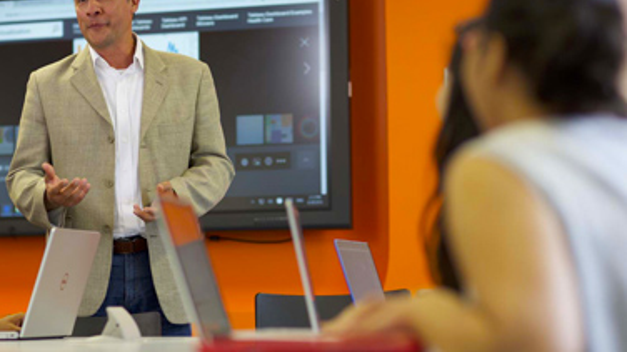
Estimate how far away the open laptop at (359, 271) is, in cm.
288.5
